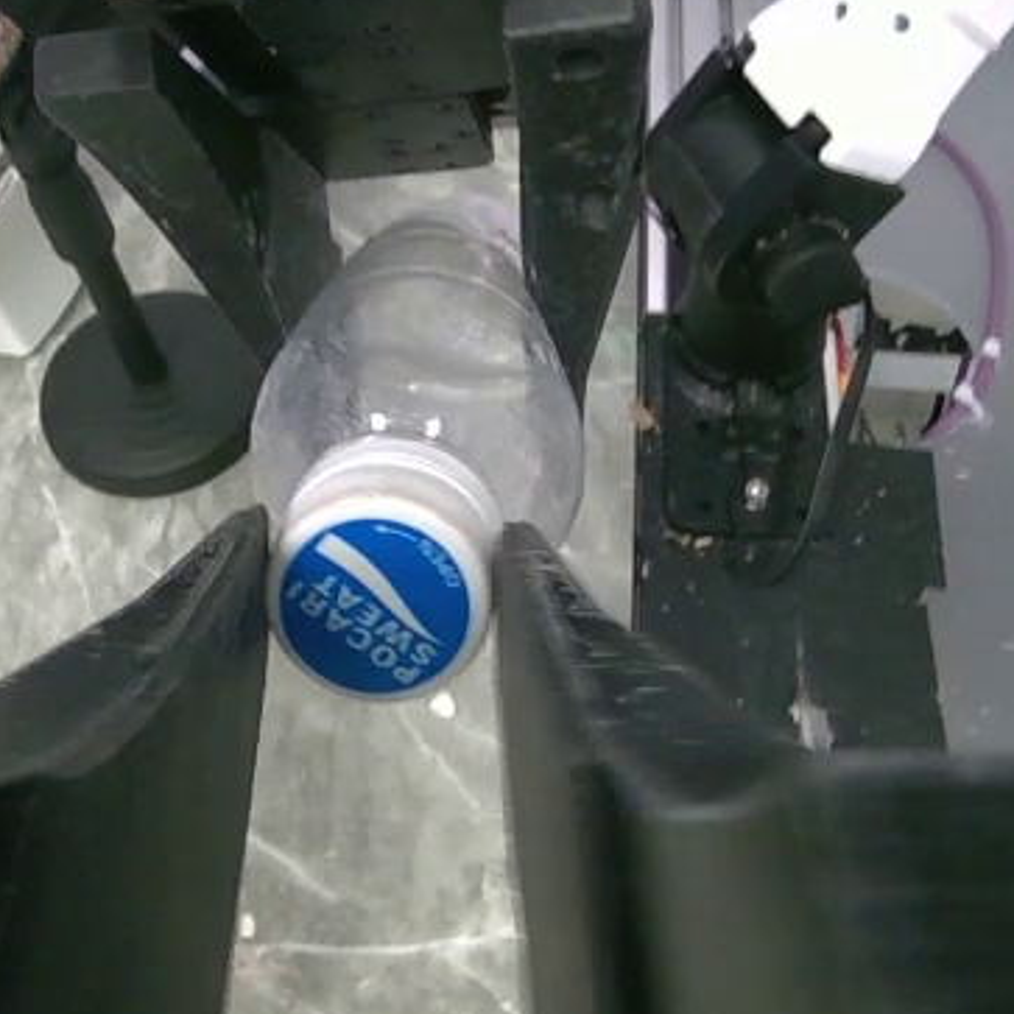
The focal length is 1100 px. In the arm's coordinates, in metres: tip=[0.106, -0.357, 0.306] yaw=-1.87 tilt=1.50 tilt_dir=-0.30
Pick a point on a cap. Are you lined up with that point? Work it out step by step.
Cap: at (381, 599)
Where the gripper would land if it went straight down: (388, 544)
Offset right in the picture ≈ -0.001 m
Offset up in the picture ≈ -0.011 m
Picture right, in the arm's axes = (cos(yaw), sin(yaw)) = (cos(-1.87), sin(-1.87)) = (-0.295, -0.956)
Picture up, in the arm's axes = (-sin(yaw), cos(yaw)) = (0.956, -0.295)
Move = offset right × picture right + offset up × picture up = -0.001 × (-0.295, -0.956) + (-0.011) × (0.956, -0.295) = (-0.010, 0.004) m
Goal = tip + move = (0.106, -0.357) + (-0.010, 0.004) = (0.096, -0.353) m
Distance to move = √((-0.010)² + 0.004²) = 0.011 m
Lined up (within 0.02 m)? 0.011 < 0.02, so yes
